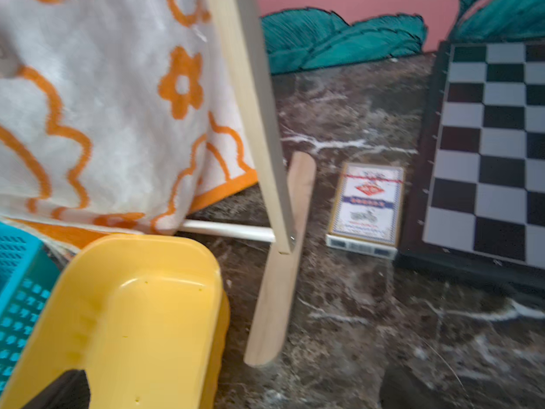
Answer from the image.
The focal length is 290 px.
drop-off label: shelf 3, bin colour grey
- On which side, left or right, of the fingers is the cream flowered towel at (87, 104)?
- Left
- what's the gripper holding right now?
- nothing, it looks empty
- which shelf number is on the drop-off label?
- shelf 3
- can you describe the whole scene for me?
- a dark marbled surface holds a yellow plastic tub, part of a teal basket and a wooden stand with a white cloth that has orange flowers on it. to the right there's a small box with red and blue printing next to a black and white checkered board. a pink and teal patterned backdrop shows along the top.
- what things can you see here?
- a yellow tub, a teal basket, a white and orange flowered cloth on a wooden stand, a small card-style box and a checkered board.
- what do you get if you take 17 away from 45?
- 28
